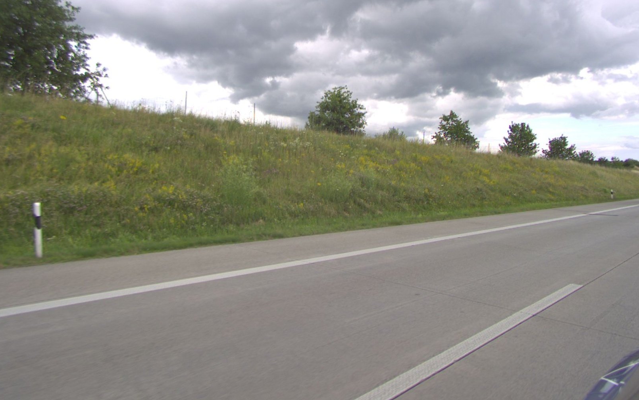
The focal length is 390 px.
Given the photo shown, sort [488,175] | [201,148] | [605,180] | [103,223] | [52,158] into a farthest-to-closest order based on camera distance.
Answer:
1. [605,180]
2. [488,175]
3. [201,148]
4. [52,158]
5. [103,223]

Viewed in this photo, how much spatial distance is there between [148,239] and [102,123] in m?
10.5

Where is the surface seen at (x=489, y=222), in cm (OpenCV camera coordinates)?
(646, 80, 1548)

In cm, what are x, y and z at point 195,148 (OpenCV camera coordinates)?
(-583, -233, 1818)

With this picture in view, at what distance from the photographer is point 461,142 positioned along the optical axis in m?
52.8

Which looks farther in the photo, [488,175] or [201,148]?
[488,175]

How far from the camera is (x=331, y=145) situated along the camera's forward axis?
2582 centimetres

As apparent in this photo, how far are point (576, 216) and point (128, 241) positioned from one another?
19.1m

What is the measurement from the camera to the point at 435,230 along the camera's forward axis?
1255 cm

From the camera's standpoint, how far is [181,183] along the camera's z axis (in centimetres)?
1453

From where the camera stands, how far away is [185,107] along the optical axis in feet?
70.7

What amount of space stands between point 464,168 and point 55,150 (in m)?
30.1

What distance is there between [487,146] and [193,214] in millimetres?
43795

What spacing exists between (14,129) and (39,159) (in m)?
2.20

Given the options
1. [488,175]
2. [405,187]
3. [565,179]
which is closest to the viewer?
[405,187]

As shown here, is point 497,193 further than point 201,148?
Yes

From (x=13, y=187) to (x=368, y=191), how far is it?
14430mm

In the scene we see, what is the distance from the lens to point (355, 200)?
63.8ft

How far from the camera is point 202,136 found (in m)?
19.1

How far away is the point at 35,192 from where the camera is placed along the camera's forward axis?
10.6 meters

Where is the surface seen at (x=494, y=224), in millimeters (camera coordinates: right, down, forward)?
(6302, 844, 14663)

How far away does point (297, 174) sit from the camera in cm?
1985

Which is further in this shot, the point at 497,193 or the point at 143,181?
the point at 497,193
